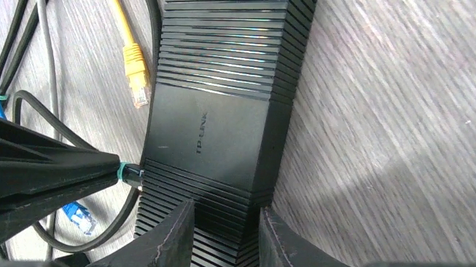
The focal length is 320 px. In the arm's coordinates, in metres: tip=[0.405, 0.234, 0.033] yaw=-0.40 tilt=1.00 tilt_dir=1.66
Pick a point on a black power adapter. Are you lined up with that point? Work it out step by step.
Black power adapter: pixel (233, 41)
Going straight down, the gripper lands at: (225, 211)
Error right in the image: about 0.011 m
Error up in the image: about 0.074 m
Image right, in the arm's axes = (cos(yaw), sin(yaw)) = (cos(-0.40), sin(-0.40)) = (0.921, -0.389)
Image up, in the arm's axes = (-sin(yaw), cos(yaw)) = (0.389, 0.921)
Move = error right * image right + error up * image up = 0.011 * (0.921, -0.389) + 0.074 * (0.389, 0.921) = (0.039, 0.064) m
New position = tip + move = (0.405, 0.234) + (0.039, 0.064) = (0.444, 0.298) m
Distance to move = sqrt(0.039^2 + 0.064^2) = 0.075 m
Lined up (within 0.02 m)? 0.075 >= 0.02, so no
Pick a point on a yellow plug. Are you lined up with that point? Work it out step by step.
Yellow plug: pixel (133, 54)
Going straight down, the gripper lands at: (225, 211)
Error right in the image: about -0.084 m
Error up in the image: about 0.094 m
Image right, in the arm's axes = (cos(yaw), sin(yaw)) = (cos(-0.40), sin(-0.40)) = (0.921, -0.389)
Image up, in the arm's axes = (-sin(yaw), cos(yaw)) = (0.389, 0.921)
Move = error right * image right + error up * image up = -0.084 * (0.921, -0.389) + 0.094 * (0.389, 0.921) = (-0.041, 0.119) m
New position = tip + move = (0.405, 0.234) + (-0.041, 0.119) = (0.364, 0.353) m
Distance to move = sqrt((-0.041)^2 + 0.119^2) = 0.126 m
Lined up (within 0.02 m)? 0.126 >= 0.02, so no
